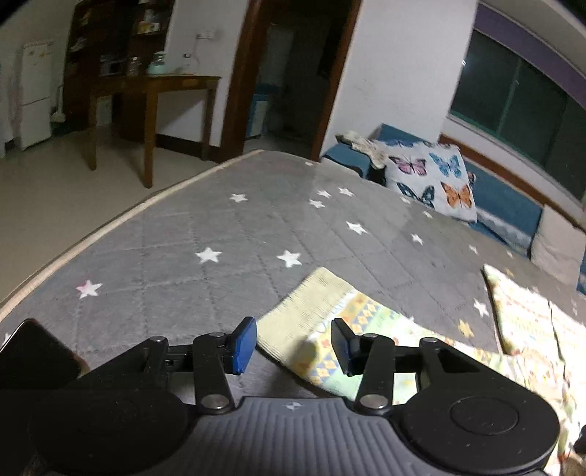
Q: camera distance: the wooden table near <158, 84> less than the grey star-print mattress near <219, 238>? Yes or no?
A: No
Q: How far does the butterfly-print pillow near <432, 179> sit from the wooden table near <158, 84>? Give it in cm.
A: Approx. 176.1 cm
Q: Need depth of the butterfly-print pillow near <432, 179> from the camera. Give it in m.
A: Approx. 1.332 m
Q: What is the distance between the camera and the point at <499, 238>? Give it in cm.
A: Approx. 150.6 cm
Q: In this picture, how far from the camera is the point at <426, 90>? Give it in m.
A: Approx. 1.456 m
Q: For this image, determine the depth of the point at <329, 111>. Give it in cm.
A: Approx. 175.7 cm
